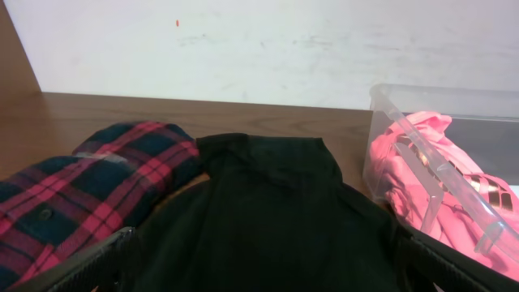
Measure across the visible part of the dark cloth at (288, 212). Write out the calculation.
Real size ≈ 24.0 cm
Edge pixels: (157, 213), (384, 212)
Apparent size = √((384 − 157)² + (213 − 212)²) = 227 px
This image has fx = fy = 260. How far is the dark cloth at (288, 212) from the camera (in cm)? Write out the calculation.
Distance from the camera = focal length × real size / apparent size = 260 × 24.0 / 227 = 27.5 cm
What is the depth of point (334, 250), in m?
0.241
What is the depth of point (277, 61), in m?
0.543
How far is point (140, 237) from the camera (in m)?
0.253
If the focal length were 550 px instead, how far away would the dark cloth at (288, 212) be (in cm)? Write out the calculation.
Distance from the camera = focal length × real size / apparent size = 550 × 24.0 / 227 = 58.1 cm
